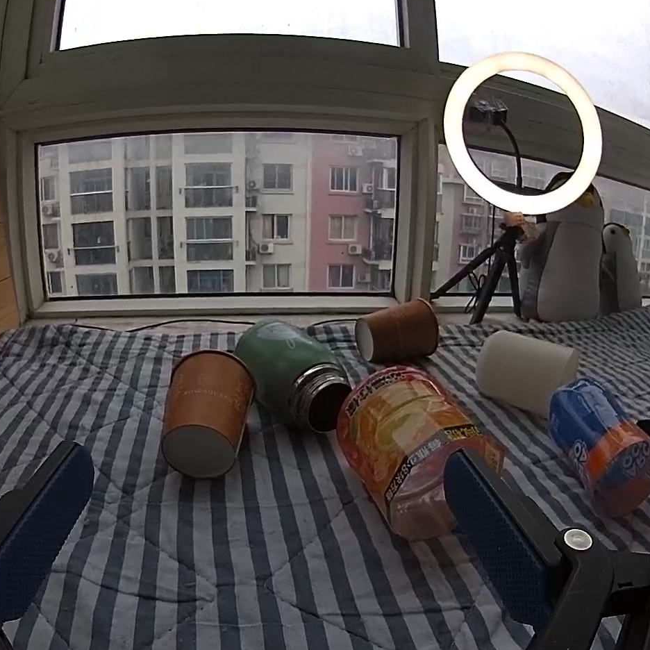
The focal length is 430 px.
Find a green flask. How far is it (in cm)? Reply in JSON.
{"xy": [291, 373], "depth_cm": 34.9}
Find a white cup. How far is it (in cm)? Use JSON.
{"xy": [528, 369], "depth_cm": 35.6}
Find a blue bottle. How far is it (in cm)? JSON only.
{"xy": [603, 451], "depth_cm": 21.9}
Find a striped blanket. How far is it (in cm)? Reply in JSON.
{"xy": [267, 610], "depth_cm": 18.5}
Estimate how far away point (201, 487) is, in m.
0.286
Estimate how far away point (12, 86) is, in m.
0.540
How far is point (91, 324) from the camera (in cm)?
65.8
